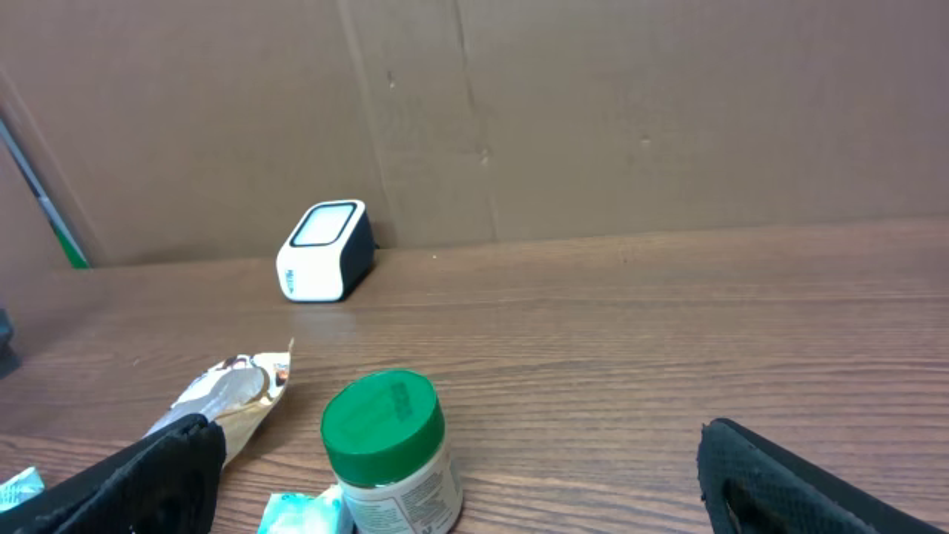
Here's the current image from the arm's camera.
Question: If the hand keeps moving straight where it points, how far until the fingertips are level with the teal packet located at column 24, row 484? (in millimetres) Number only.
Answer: 179

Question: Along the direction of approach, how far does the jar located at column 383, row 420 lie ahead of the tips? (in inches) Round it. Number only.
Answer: 5

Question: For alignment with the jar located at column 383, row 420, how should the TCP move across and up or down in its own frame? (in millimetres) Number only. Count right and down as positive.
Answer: -47, 111

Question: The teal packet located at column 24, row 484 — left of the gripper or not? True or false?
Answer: True

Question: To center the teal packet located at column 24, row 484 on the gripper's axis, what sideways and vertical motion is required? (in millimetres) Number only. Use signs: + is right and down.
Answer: -329, 222

